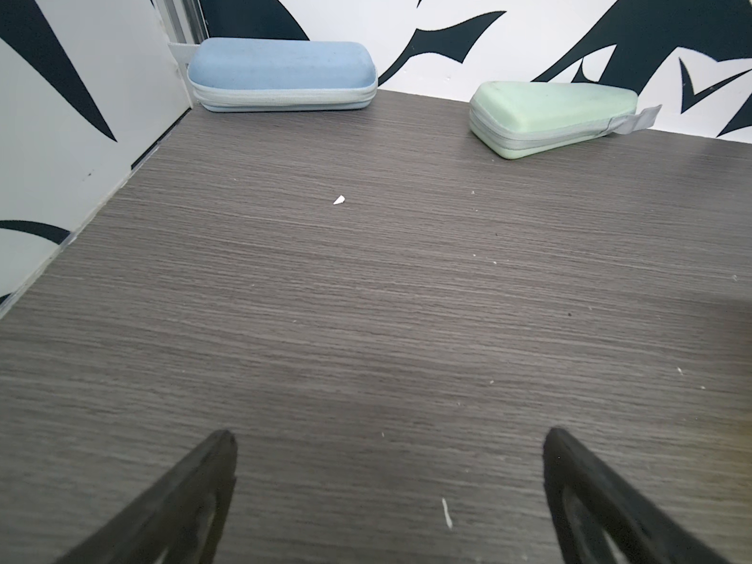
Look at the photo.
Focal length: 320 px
> Is the claim 'the green case at column 527, row 118 is not on the right side of the photo' correct?
No.
> Starting from the middle of the photo, should the arm slide right or left to avoid the blue case at column 245, row 74?
Right.
> In which direction, left or right, would the green case at column 527, row 118 travel across the frame if it were brought toward the middle?
Left.
